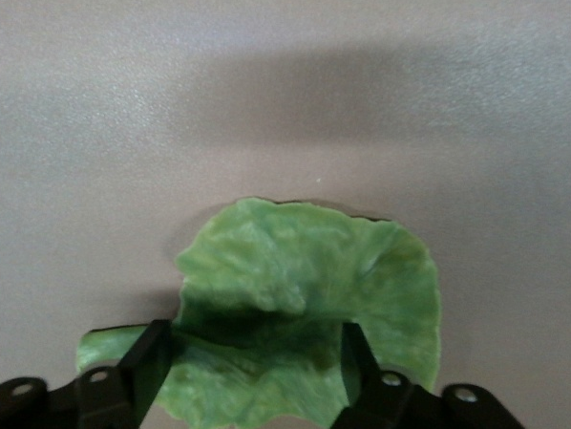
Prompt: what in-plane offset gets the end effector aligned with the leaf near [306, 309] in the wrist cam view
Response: 2.1 cm right and 2.3 cm up.

